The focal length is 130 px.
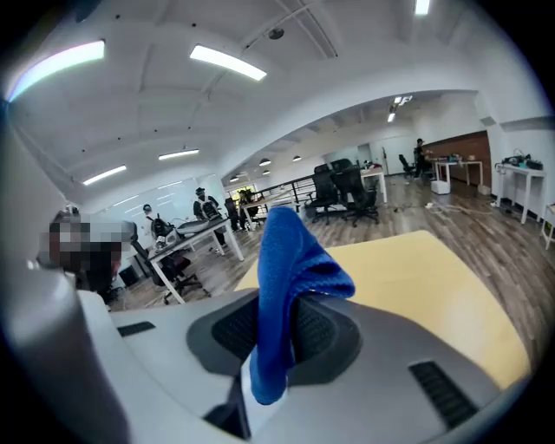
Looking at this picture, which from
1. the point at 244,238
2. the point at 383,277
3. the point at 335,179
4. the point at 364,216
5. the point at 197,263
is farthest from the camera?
the point at 244,238

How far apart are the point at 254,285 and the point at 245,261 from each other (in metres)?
1.885

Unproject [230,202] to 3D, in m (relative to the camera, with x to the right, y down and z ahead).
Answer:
(-2.027, -0.874, 5.161)

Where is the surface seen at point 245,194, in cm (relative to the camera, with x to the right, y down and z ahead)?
(-104.4, -90.2, 394.0)

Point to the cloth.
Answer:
(282, 286)

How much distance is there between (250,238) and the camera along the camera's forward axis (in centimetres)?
323.4

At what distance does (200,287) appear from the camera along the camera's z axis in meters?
1.710

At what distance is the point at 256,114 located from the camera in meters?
3.060

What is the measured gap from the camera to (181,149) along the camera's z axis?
372.4 cm

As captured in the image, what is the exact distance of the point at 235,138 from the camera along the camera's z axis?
3.879m

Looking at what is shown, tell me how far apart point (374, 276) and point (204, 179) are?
586.4 cm

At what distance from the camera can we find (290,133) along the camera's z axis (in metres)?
2.925

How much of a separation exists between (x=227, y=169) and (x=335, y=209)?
4.292 m

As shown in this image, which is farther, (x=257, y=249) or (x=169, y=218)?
(x=169, y=218)

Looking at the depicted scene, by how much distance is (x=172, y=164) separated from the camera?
12.418ft

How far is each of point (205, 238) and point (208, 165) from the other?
3037mm

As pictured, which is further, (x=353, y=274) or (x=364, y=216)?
(x=364, y=216)

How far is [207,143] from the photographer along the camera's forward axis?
422.8 centimetres
